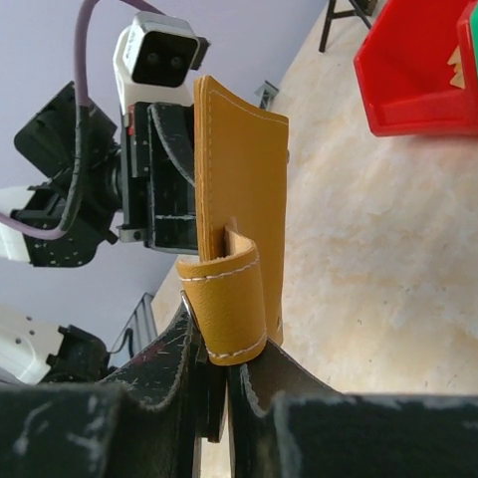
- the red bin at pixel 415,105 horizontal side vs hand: right
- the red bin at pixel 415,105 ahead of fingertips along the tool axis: 199 mm
